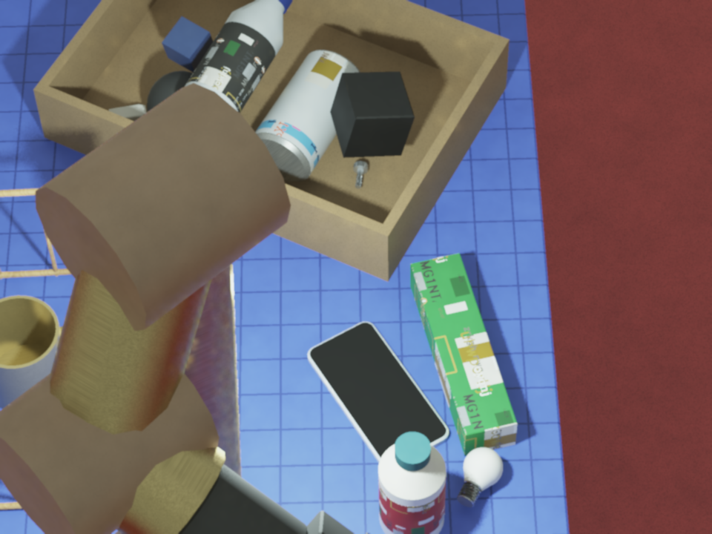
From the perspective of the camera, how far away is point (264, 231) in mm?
1241

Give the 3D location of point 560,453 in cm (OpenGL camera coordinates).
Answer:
(18.1, -16.5, -185.8)

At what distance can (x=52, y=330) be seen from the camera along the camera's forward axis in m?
1.888

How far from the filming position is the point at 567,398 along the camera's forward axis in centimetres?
284.1

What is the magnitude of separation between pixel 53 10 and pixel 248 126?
0.991 metres

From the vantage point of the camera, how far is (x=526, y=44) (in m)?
2.121

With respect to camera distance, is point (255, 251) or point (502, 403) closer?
point (502, 403)

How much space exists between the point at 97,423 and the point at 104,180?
164mm

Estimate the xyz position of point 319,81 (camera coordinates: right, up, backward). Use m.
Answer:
(-0.035, 0.178, -2.010)

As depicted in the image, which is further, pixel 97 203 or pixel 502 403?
pixel 502 403

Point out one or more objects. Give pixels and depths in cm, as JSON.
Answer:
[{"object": "can", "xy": [305, 115], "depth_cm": 199.0}, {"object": "bolt", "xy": [360, 170], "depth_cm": 201.9}]

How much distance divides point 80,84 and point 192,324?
85.6 centimetres

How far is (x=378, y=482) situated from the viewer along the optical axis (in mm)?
1770

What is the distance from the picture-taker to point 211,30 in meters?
2.134

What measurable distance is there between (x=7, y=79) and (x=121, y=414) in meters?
0.911

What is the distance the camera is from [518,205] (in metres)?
2.010

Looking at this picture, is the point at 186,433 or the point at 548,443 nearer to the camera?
the point at 186,433

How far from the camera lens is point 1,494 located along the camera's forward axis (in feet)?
6.051
